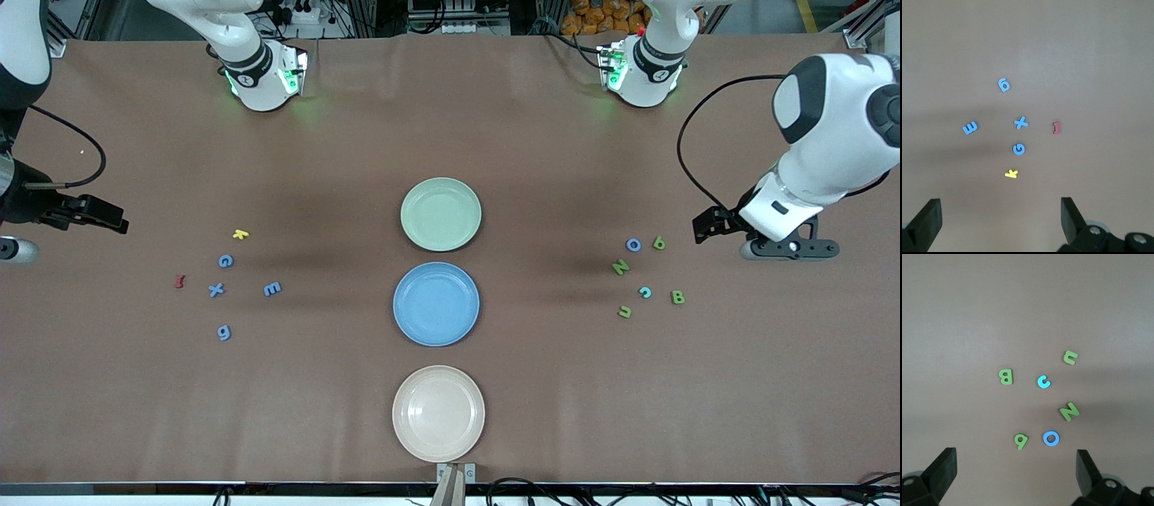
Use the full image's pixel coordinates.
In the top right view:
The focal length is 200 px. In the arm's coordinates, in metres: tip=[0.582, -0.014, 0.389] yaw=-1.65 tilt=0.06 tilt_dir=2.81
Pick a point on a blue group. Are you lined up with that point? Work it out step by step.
Blue group: at (1021, 123)
Where the gripper would land: (1011, 123)
Error right in the picture ≈ 0.025 m
Error up in the picture ≈ 0.001 m
Picture right, in the arm's axes = (cos(yaw), sin(yaw)) = (cos(-1.65), sin(-1.65)) = (-0.079, -0.997)
Picture up, in the arm's axes = (-sin(yaw), cos(yaw)) = (0.997, -0.079)
Move = error right × picture right + error up × picture up = 0.025 × (-0.079, -0.997) + 0.001 × (0.997, -0.079) = (-0.001, -0.025) m
New position = tip + move = (0.582, -0.014) + (-0.001, -0.025) = (0.581, -0.039) m
Length of the move = √((-0.001)² + (-0.025)²) = 0.025 m
Lined up (within 0.02 m)? 0.025 ≥ 0.02, so no
